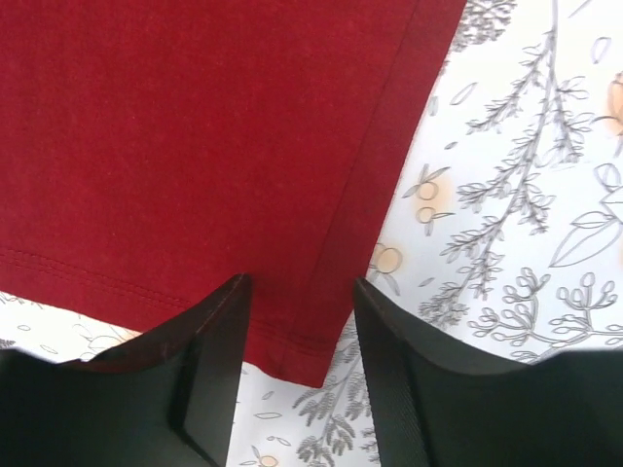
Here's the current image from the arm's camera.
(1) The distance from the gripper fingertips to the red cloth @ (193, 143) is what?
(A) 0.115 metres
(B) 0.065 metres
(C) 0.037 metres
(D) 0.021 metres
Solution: B
